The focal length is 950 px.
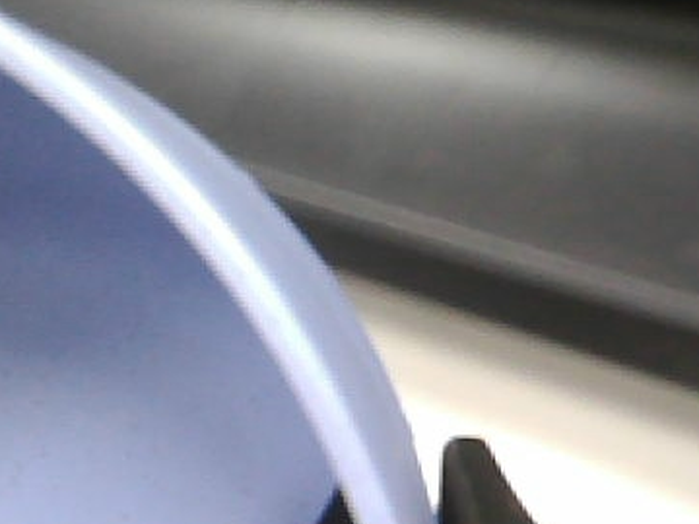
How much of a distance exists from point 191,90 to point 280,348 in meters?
0.263

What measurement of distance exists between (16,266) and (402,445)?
0.086 metres

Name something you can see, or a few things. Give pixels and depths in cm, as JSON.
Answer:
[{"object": "periwinkle-blue bowl", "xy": [10, 451], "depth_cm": 16.2}]

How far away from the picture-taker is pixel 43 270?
15.5 cm

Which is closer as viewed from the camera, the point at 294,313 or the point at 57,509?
the point at 294,313

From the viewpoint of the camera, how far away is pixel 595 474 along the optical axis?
32.9 centimetres

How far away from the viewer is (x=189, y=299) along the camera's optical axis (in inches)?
5.74

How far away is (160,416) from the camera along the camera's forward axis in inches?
6.04

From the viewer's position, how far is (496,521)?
0.091m

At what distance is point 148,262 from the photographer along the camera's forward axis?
0.481 feet

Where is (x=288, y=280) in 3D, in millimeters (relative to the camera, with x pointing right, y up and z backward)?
(-6, -2, -90)

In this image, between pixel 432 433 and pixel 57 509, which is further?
pixel 432 433

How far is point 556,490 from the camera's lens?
0.335m

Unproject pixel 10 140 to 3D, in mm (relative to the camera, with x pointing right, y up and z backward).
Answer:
(-47, 17, -138)

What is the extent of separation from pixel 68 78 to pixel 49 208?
2.70 inches

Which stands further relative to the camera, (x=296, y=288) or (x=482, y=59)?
(x=482, y=59)

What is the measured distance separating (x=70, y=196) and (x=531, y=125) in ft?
0.549

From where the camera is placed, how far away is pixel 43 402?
6.32 inches
